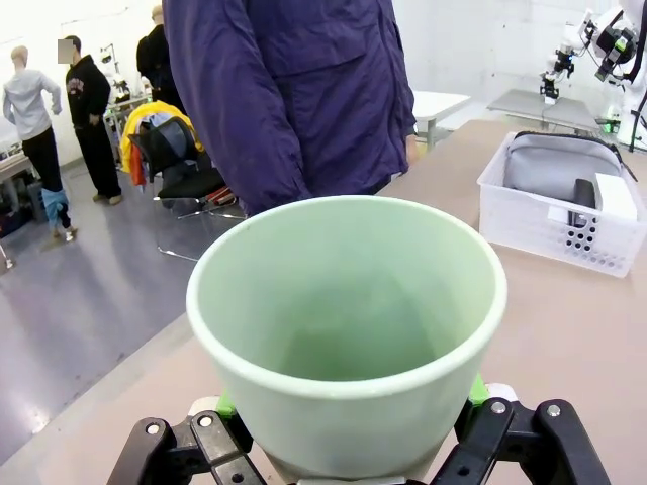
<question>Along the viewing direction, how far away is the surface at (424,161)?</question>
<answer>26.3 in</answer>
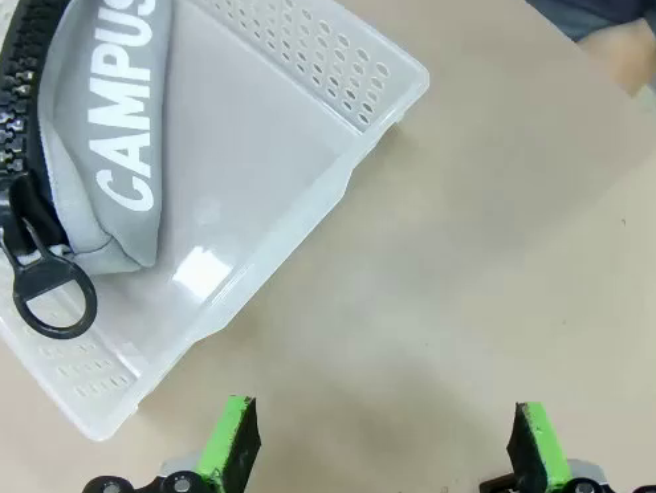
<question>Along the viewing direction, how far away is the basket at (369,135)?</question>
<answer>7.8 in</answer>
